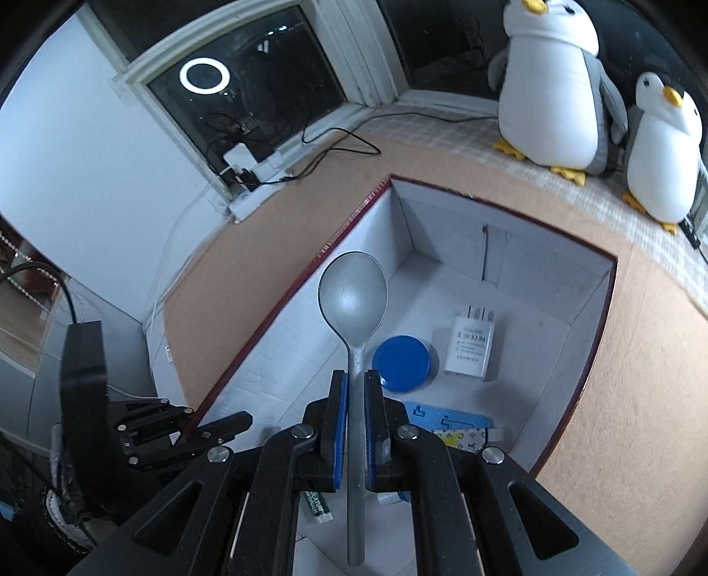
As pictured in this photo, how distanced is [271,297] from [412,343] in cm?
19.4

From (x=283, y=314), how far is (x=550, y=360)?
0.224 metres

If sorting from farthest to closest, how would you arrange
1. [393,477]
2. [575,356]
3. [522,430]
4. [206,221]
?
[206,221]
[522,430]
[575,356]
[393,477]

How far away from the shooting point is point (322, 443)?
0.250 ft

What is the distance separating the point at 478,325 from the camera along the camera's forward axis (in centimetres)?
20.6

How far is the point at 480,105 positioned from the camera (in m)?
0.386

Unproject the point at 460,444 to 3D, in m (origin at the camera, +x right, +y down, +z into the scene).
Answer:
(0.078, 0.100, 0.174)

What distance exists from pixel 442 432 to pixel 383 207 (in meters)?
0.186

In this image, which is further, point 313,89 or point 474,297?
point 313,89

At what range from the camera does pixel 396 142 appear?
1.368ft

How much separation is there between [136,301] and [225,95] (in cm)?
44.1

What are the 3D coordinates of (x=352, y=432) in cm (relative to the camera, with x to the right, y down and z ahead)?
(-0.1, 5.3, 10.9)

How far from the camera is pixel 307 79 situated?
1.452ft

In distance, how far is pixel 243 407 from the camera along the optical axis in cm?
20.5

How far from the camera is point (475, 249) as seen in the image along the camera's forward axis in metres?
0.219

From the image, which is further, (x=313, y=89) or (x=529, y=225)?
(x=313, y=89)

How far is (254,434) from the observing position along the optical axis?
23.4 cm

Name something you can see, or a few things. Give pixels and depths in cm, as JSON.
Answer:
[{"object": "grey spoon", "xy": [353, 306], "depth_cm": 13.1}, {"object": "open white box", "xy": [548, 248], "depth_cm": 15.4}]
